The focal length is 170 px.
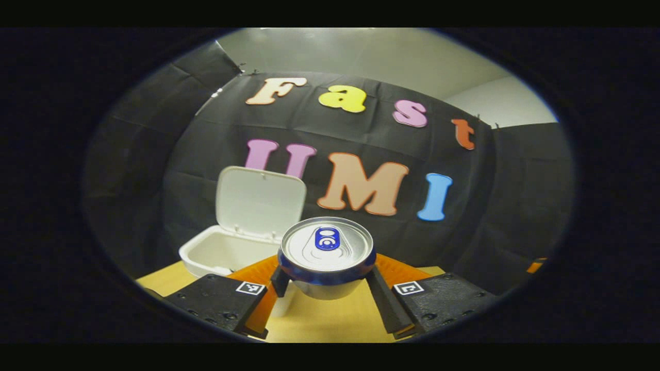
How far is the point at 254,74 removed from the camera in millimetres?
686

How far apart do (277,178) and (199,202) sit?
0.624m

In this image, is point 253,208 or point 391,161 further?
point 391,161

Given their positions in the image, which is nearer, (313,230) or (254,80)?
(313,230)

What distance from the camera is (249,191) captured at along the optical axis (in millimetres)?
316

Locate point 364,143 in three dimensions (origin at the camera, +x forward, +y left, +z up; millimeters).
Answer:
(652, -144, 210)

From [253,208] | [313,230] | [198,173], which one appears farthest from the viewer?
[198,173]

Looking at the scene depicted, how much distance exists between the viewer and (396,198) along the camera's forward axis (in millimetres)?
651

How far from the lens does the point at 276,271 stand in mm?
102

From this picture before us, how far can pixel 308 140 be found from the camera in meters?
0.666

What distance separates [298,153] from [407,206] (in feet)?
1.762

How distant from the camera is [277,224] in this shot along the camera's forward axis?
1.134 feet

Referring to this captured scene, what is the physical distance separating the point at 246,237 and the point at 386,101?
33.49 inches

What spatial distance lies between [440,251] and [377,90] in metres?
1.008

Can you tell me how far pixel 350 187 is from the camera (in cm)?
66.2

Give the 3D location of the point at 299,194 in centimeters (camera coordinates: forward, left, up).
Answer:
(34.0, 6.5, -1.6)

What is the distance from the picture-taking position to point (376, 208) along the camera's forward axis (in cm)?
66.2

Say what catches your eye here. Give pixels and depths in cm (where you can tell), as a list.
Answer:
- bin (216, 252): 27.3 cm
- can (326, 255): 9.6 cm
- bench (330, 322)
